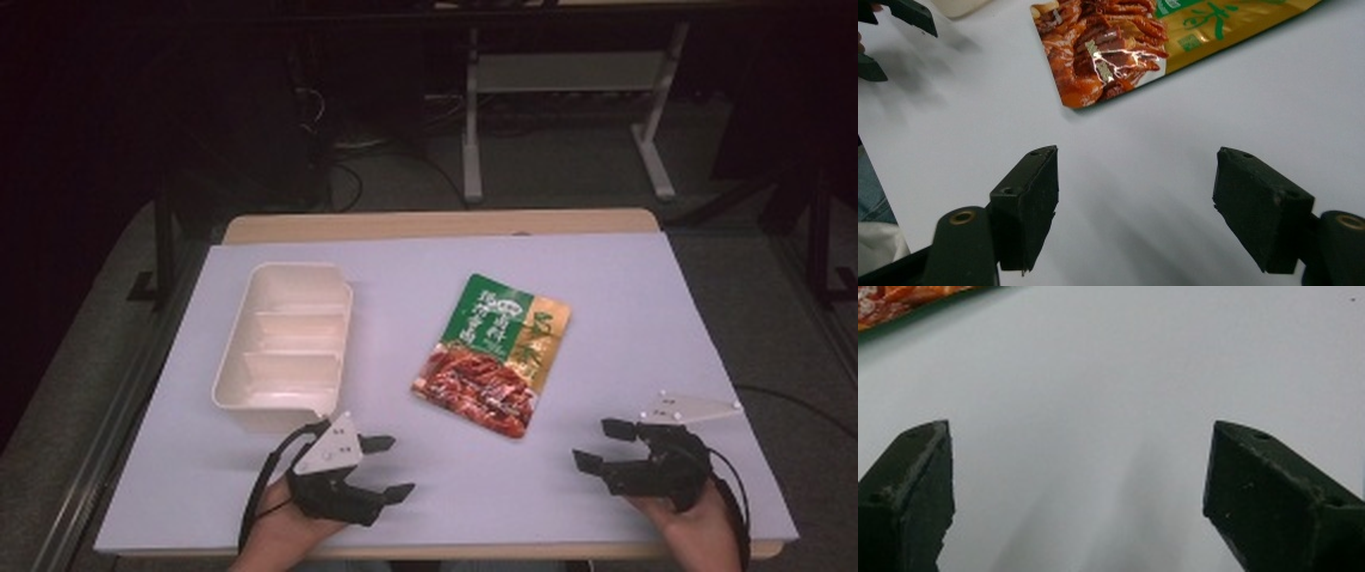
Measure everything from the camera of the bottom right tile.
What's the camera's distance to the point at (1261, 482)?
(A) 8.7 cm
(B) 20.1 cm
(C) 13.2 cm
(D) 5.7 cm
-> A
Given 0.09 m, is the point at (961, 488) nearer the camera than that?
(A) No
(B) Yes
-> A
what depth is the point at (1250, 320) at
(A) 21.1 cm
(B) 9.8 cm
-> A
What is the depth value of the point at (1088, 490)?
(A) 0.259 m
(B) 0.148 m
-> B
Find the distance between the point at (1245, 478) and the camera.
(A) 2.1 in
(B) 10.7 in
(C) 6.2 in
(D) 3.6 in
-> D
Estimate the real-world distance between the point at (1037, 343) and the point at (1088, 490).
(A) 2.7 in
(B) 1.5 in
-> A
